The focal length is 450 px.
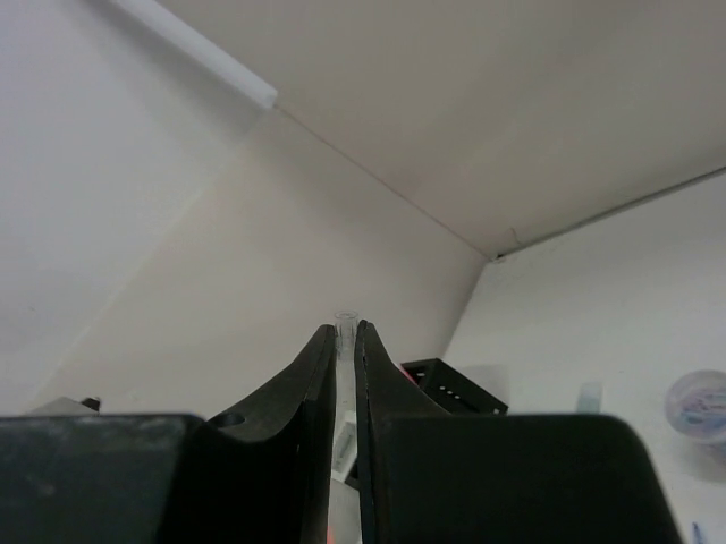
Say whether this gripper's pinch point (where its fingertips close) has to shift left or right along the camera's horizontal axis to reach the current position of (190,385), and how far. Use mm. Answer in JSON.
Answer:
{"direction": "left", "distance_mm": 282}

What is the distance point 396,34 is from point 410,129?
17.6 cm

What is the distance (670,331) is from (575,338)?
12.8cm

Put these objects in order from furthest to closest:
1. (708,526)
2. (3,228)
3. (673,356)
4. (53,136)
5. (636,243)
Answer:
(53,136) → (3,228) → (636,243) → (673,356) → (708,526)

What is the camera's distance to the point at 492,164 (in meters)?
0.76

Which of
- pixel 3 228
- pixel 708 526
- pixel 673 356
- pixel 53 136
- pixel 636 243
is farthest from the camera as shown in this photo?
pixel 53 136

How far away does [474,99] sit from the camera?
665 mm

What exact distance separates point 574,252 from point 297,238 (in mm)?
485

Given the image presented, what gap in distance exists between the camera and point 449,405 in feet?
1.90

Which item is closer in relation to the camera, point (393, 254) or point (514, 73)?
point (514, 73)

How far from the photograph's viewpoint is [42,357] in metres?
0.67

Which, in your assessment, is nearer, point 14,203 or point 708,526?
point 708,526

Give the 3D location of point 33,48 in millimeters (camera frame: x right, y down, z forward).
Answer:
(-576, -395, 770)

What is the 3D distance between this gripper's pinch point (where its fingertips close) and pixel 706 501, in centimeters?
37.5

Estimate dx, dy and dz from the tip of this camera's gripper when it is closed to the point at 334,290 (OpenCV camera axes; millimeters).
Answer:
(-54, 11, 707)

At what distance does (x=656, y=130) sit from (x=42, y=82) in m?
0.96

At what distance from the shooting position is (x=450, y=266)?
959 mm

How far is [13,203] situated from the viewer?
0.71 meters

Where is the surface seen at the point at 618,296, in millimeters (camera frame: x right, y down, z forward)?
(321, 27, 563)

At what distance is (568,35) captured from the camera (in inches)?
20.56

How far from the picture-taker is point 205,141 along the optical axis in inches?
33.20

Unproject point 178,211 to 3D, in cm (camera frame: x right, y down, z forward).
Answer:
(-33.2, -11.4, 79.4)

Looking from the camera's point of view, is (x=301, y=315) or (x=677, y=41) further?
(x=301, y=315)

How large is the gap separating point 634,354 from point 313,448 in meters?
0.53

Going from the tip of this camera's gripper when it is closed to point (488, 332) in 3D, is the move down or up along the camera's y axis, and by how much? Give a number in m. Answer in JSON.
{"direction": "down", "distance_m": 0.081}

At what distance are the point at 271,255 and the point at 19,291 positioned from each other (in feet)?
1.29

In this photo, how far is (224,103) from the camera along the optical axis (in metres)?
0.88
